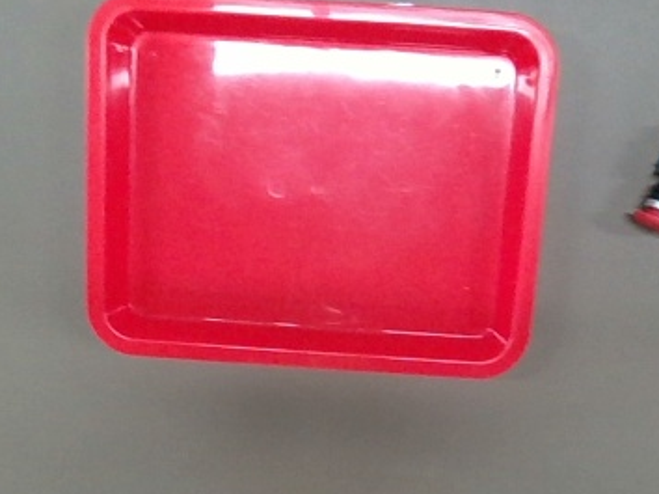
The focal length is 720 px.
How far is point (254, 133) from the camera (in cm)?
54.0
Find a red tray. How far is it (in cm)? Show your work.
Pixel: (317, 174)
Edge pixels: (87, 168), (542, 198)
Span in the image = √((542 − 87)² + (198 − 168)²) = 456 px
True span ≈ 32.7 cm
Distance from the camera = focal length × true span ÷ span in the image = 720 × 32.7 ÷ 456 = 51.6 cm
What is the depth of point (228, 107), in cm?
53.7
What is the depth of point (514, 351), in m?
0.535
